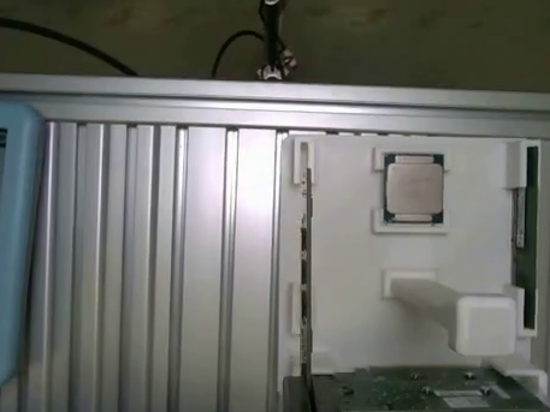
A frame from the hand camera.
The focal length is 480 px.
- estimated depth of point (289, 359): 36.7 cm.
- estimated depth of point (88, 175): 37.2 cm.
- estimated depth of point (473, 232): 36.4 cm.
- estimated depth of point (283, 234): 36.7 cm.
